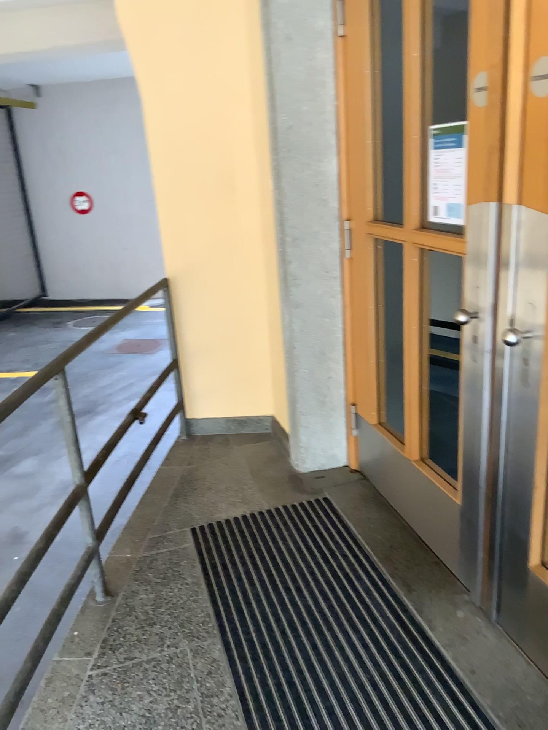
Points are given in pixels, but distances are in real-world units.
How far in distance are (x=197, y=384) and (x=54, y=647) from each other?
71.9 inches

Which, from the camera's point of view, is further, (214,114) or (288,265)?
(214,114)

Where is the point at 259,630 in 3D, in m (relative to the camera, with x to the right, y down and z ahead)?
(-0.04, 0.91, 2.03)

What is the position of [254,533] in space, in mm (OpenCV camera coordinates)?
(-79, 745, 2561)

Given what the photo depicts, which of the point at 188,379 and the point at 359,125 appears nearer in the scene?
the point at 359,125

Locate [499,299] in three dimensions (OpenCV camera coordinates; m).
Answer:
(0.64, -0.16, 1.71)

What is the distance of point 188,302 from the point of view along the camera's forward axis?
3311 millimetres

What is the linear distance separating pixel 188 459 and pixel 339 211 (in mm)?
1554

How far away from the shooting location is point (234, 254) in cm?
323

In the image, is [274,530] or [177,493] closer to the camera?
[274,530]

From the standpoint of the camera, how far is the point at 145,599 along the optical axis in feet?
7.23

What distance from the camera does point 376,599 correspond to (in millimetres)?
2125

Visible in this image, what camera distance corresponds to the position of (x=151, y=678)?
1864 mm

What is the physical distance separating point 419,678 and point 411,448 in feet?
2.70

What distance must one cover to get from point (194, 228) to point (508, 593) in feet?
7.34

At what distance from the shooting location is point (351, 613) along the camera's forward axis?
2072 mm

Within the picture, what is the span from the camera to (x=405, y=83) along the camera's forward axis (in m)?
1.99

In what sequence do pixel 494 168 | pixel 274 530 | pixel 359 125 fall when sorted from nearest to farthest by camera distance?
pixel 494 168 < pixel 359 125 < pixel 274 530

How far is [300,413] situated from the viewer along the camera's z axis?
2965 millimetres

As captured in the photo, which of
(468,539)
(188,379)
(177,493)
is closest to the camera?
(468,539)

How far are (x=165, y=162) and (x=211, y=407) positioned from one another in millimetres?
1375

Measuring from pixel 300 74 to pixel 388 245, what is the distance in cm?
77

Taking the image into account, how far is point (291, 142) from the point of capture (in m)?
2.51
